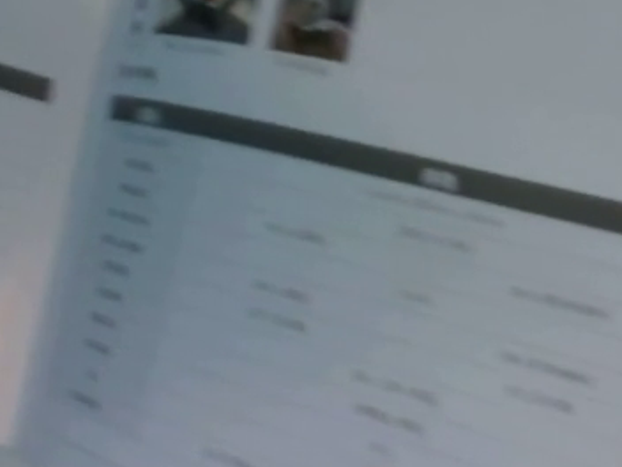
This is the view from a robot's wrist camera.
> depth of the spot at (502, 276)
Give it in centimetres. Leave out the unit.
26.9
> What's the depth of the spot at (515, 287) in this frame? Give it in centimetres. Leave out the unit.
26.8
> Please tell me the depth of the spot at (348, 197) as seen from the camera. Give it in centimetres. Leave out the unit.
28.6
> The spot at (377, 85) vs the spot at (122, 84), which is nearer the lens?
spot at (377, 85)
